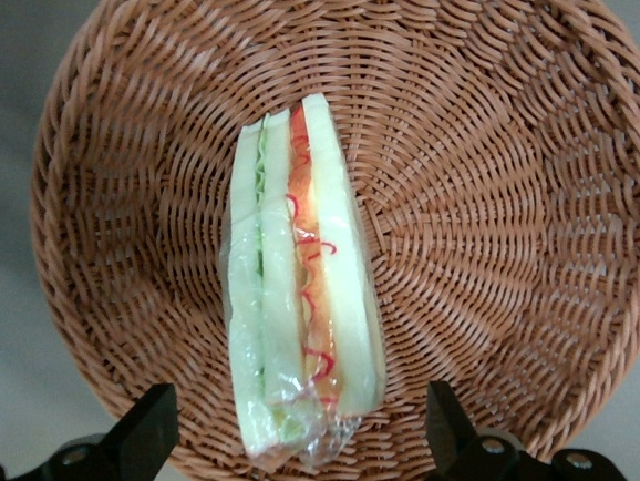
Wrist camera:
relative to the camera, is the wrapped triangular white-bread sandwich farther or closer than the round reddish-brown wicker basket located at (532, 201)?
closer
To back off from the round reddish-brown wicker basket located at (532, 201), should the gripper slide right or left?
left
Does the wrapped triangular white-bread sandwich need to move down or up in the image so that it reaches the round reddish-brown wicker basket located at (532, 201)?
up
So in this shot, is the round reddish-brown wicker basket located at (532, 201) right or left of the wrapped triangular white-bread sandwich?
right
